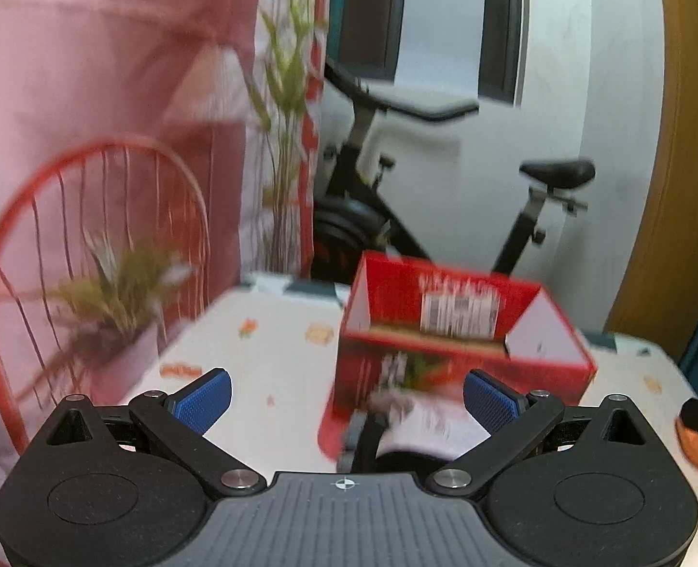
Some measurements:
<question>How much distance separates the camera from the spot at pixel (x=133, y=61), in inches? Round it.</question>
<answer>Relative to the camera, the spot at pixel (x=133, y=61) sits at a depth of 11in.</answer>
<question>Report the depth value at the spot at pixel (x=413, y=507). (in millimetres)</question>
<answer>The spot at pixel (x=413, y=507) appears at a camera distance of 51mm.</answer>
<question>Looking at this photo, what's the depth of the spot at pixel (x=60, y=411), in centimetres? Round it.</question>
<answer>Measured from the camera, the spot at pixel (x=60, y=411) is 7cm away.</answer>
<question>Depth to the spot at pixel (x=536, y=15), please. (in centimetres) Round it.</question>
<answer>The spot at pixel (x=536, y=15) has a depth from the camera of 90cm.</answer>
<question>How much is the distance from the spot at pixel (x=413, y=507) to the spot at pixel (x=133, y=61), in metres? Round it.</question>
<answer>From the spot at pixel (x=413, y=507) to the spot at pixel (x=133, y=61) it is 0.42m.</answer>
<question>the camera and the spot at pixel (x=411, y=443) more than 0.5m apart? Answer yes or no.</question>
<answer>no</answer>
